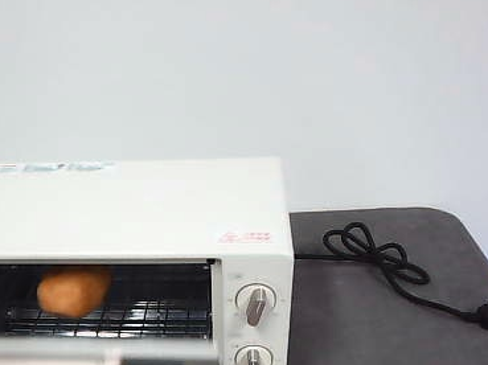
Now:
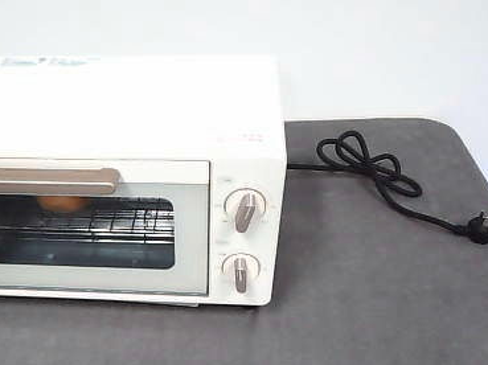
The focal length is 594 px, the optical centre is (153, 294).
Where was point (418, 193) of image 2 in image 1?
[426, 281]
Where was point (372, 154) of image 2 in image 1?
[377, 243]
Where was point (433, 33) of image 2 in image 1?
[428, 130]
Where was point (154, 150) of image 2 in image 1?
[166, 249]
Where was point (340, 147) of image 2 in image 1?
[346, 238]
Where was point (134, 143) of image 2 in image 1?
[147, 243]
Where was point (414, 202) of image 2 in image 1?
[422, 290]
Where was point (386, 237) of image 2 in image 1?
[397, 325]
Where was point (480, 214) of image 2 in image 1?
out of view
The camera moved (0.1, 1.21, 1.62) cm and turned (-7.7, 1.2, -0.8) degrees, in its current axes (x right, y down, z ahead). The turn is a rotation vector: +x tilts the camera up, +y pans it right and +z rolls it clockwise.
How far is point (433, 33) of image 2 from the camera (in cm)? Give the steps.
In image 1: (428, 130)
Lens distortion: small
Corrected for the turn = (428, 130) rotated by (7.7, -1.2, 0.8) degrees = (429, 46)
Parallax in y = 46 - 33 = 13 px
Pixels from centre = 46 - 294 = -248 px
Depth = (focal length * move down - pixels from centre * move ahead) / parallax = (594 * 1.21 - (-248) * 1.62) / 13 = (718.74 - (-401.76)) / 13 = 1120.5 / 13 = 86.2 cm
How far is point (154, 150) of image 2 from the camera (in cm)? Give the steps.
In image 1: (166, 249)
Lens distortion: small
Corrected for the turn = (166, 249) rotated by (7.7, -1.2, 0.8) degrees = (155, 168)
Parallax in y = 168 - 150 = 18 px
Pixels from centre = 168 - 294 = -126 px
Depth = (focal length * move down - pixels from centre * move ahead) / parallax = (594 * 1.21 - (-126) * 1.62) / 18 = (718.74 - (-204.12)) / 18 = 922.86 / 18 = 51.3 cm
